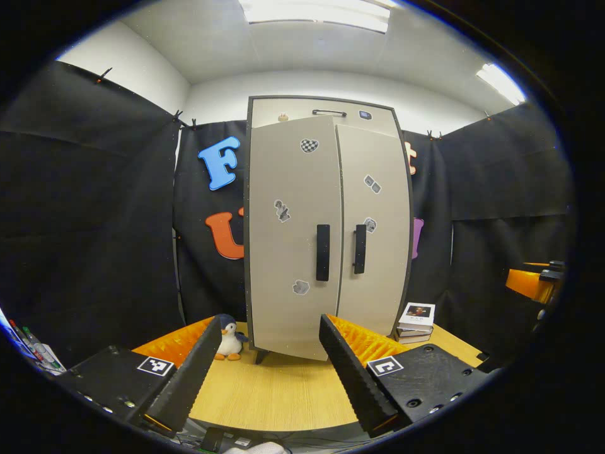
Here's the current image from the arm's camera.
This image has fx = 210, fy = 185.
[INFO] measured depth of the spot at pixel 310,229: 0.456 m
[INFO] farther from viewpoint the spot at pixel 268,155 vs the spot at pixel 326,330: the spot at pixel 268,155
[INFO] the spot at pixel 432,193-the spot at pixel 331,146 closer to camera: the spot at pixel 331,146
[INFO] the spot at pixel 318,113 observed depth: 0.576 m
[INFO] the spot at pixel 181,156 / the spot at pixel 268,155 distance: 0.884 m
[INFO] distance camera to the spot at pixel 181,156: 1.012 m
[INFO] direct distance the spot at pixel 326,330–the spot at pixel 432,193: 1.362 m
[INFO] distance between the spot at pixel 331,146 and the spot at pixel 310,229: 0.224 m
